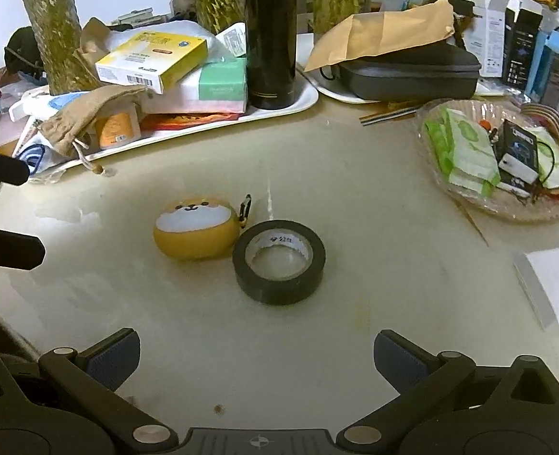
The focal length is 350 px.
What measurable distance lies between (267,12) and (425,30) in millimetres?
189

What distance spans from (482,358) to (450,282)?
2.89 inches

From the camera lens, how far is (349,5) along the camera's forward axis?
1.757ft

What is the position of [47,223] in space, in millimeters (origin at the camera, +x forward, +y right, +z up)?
(334, -252, 7)

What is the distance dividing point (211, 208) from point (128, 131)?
185 millimetres

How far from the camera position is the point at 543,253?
0.273m

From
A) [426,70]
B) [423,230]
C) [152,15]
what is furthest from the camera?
[152,15]

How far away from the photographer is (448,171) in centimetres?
34.4

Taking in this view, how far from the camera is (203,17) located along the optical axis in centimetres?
48.0

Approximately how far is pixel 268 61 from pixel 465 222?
29.7cm

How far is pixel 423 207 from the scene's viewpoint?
0.344 meters

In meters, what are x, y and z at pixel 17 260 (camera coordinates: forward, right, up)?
(0.140, -0.126, -0.014)

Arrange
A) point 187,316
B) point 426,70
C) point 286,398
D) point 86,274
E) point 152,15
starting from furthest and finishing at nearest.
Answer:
point 152,15 → point 426,70 → point 86,274 → point 187,316 → point 286,398

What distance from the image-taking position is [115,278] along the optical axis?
0.945 feet

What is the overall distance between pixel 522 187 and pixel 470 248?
12.4cm

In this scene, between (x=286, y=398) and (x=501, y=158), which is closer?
(x=286, y=398)

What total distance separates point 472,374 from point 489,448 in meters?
0.033

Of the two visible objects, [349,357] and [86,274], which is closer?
[349,357]

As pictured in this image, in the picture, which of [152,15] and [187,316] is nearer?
[187,316]

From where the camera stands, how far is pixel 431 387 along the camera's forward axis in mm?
72

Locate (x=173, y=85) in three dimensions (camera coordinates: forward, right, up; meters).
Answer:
(0.401, -0.126, 0.174)

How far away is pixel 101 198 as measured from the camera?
35.9cm

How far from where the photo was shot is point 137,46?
0.402 m
